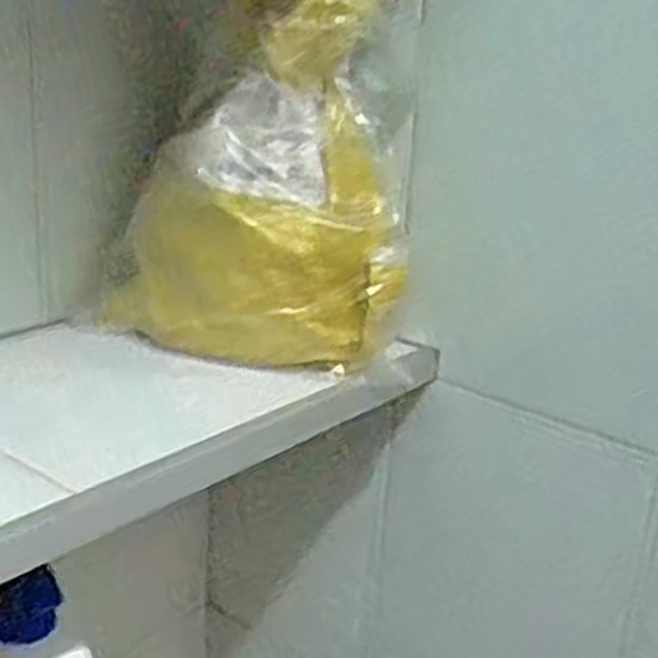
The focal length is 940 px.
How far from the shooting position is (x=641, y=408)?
0.572 metres

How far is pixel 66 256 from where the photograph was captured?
67.2 centimetres

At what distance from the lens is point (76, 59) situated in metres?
0.636

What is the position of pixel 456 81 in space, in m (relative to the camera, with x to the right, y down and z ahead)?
(0.098, -0.191, 0.738)

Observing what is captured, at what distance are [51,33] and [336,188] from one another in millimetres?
228

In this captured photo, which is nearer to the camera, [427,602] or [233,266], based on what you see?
[233,266]

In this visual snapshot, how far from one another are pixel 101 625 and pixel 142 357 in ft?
0.962

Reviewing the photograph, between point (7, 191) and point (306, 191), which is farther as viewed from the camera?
point (7, 191)

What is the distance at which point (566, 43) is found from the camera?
0.647 m

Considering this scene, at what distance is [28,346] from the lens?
2.171 feet

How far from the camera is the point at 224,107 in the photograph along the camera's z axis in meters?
0.571

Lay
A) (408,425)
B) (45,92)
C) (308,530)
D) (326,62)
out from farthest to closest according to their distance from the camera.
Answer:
(308,530), (408,425), (45,92), (326,62)

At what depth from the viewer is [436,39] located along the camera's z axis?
0.744 meters

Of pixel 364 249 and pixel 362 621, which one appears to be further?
pixel 362 621

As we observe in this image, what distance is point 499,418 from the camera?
0.652 metres

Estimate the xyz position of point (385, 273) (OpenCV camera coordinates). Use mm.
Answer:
(35, -34, 589)

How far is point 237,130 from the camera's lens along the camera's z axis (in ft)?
1.868

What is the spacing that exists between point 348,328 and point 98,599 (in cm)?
37.4

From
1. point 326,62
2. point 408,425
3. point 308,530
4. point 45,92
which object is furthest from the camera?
point 308,530

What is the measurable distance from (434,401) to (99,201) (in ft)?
0.920

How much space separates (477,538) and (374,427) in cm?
11.3

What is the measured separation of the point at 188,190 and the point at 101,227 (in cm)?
11.4

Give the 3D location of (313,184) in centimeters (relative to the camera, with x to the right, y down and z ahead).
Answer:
(-0.9, -8.8, 57.9)
